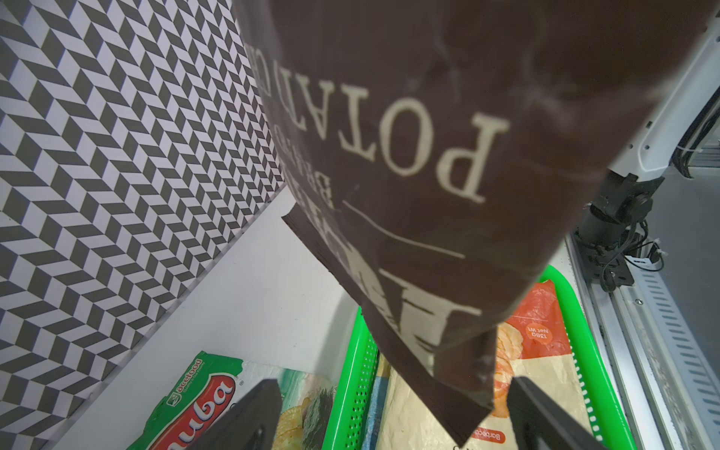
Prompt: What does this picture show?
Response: A brown bag is held up close to the camera over a white surface, with a green basket and other packaged bags below.

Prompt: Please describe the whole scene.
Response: A dark brown bag with upside-down lettering including the word POTATO hangs close to the camera, above a white surface. Below it is a bright green basket with an orange and cream bag inside, and a green bag with a red label lies to the left. A grey, black and white zigzag pattern fills the upper left, and part of a white machine with black cables and a metal rail is on the right.

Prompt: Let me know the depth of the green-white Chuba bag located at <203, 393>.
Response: The depth of the green-white Chuba bag located at <203, 393> is 36.7 cm.

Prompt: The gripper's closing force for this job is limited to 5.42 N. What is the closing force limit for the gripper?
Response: The closing force limit is 5.42 N.

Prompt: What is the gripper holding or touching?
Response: A dark brown potato snack bag.

